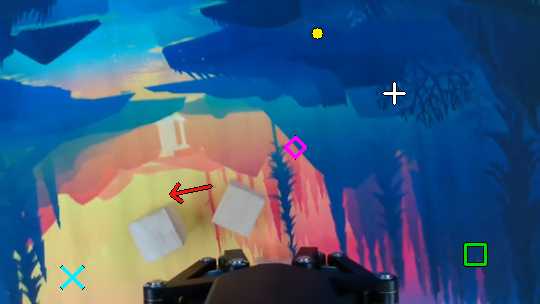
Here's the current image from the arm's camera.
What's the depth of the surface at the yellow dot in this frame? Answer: 0.300 metres
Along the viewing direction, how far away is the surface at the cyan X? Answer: 0.305 metres
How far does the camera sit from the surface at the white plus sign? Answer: 0.306 metres
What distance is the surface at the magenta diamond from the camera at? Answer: 0.306 metres
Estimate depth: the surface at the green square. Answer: 0.318 metres
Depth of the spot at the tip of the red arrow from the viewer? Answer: 0.304 metres
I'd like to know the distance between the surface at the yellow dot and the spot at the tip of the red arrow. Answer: 0.172 metres
